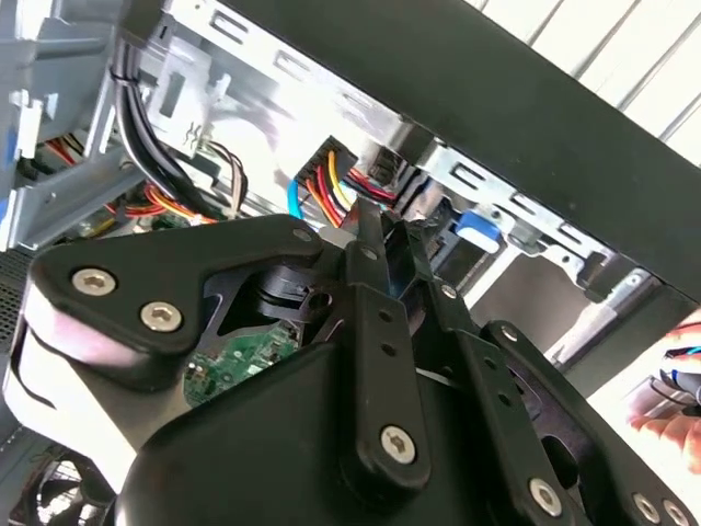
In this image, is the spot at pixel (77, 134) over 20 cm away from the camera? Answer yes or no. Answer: Yes
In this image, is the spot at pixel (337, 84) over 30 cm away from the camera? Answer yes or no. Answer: No
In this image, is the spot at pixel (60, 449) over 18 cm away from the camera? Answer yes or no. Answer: Yes
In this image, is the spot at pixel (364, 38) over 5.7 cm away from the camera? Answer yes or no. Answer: Yes
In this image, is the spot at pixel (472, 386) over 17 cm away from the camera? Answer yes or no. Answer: No
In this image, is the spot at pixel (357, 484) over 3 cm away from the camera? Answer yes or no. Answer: Yes
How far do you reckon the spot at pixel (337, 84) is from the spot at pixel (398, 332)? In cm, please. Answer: 8.7 cm
